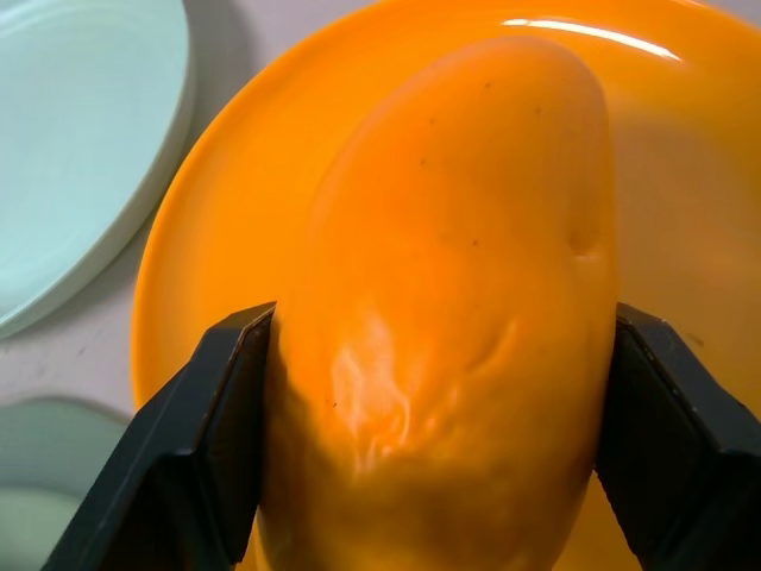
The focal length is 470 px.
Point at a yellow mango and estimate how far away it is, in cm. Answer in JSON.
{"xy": [442, 339], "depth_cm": 6.1}
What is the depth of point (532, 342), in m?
0.061
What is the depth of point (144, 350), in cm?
13.2
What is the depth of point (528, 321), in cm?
6.2
